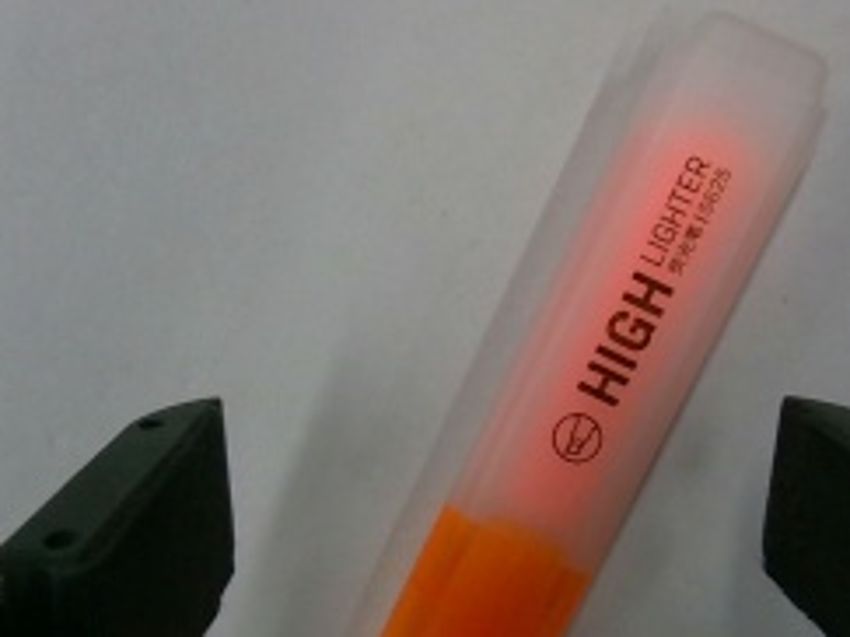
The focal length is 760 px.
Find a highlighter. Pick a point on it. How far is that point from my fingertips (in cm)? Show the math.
Where the fingertips would meet: pixel (505, 432), depth ≈ 11.2 cm
Highlighter: pixel (690, 152), depth ≈ 10.5 cm
Forward = object depth - fingertip depth = 10.5 - 11.2 = -0.7 cm
Right of the fingertips ≈ 2.5 cm
Down from the fingertips ≈ -3.9 cm
Total distance = sqrt(forward^2 + right^2 + down^2) = sqrt((-0.7)^2 + 2.5^2 + (-3.9)^2) = 4.7 cm
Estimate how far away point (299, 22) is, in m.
0.123
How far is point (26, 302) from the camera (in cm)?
12.6
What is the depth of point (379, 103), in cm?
12.2
